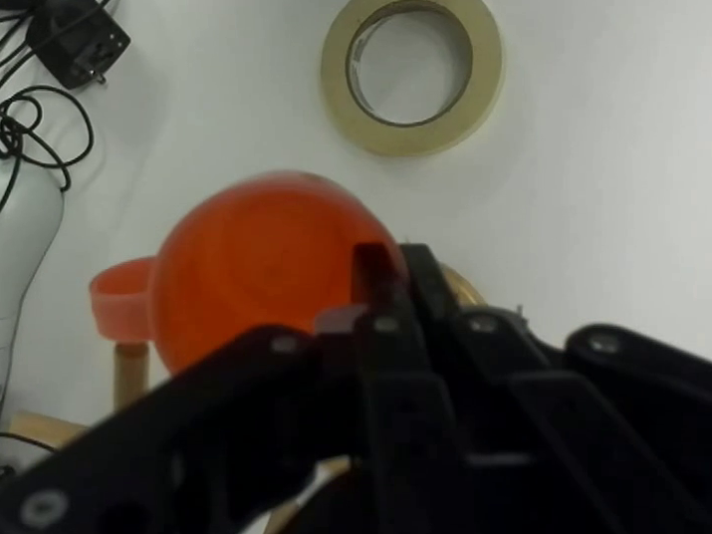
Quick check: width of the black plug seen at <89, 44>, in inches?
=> 2.6
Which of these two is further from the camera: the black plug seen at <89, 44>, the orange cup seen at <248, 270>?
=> black plug
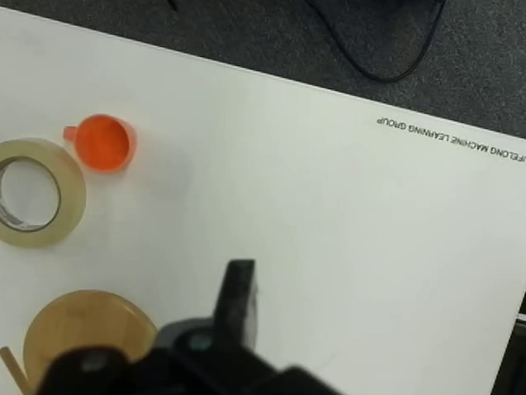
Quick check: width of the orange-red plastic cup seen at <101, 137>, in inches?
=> 2.5
